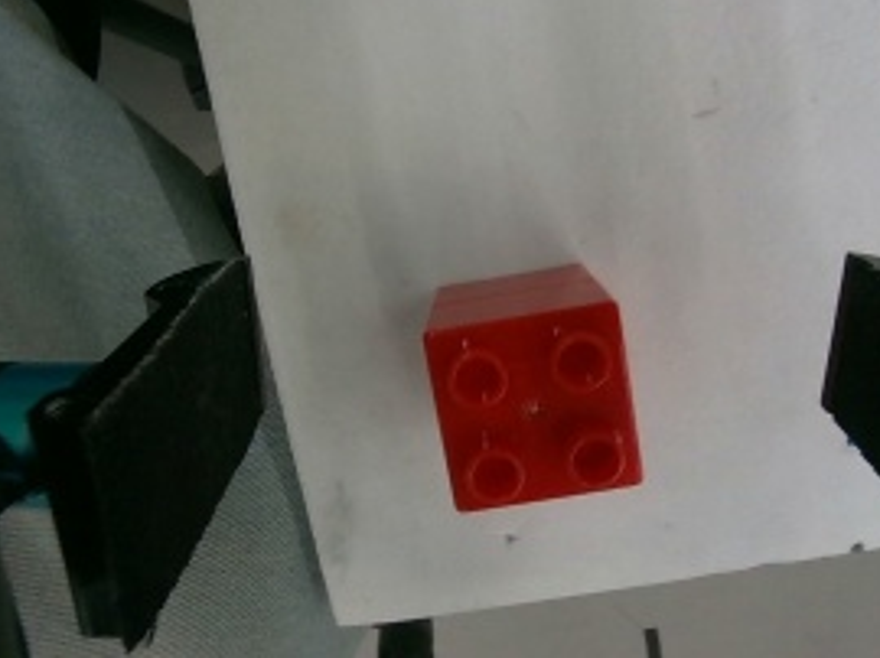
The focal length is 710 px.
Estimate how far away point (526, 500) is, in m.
0.114
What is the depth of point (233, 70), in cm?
14.3
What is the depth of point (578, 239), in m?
0.149
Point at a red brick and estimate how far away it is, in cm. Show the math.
Pixel: (529, 386)
Edge pixels: (436, 402), (626, 371)
Span in the image = √((626 − 436)² + (402 − 371)²) = 193 px
True span ≈ 3.0 cm
Depth = focal length × true span ÷ span in the image = 710 × 3.0 ÷ 193 = 11.0 cm
